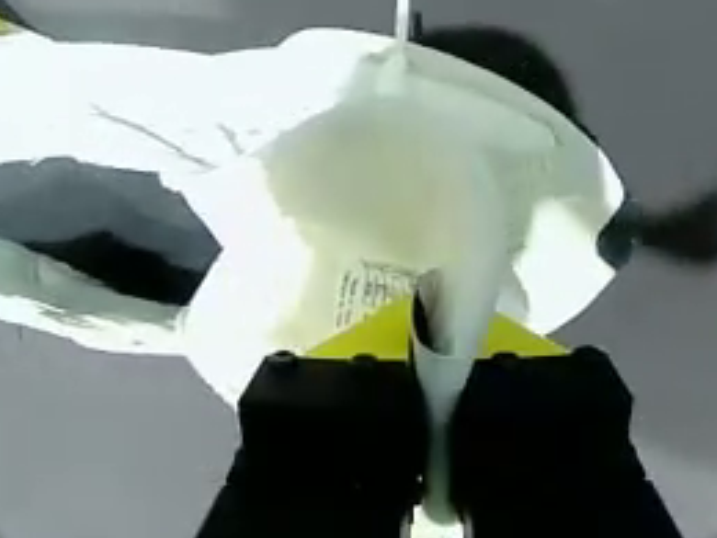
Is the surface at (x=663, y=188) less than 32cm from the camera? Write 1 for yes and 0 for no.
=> 1
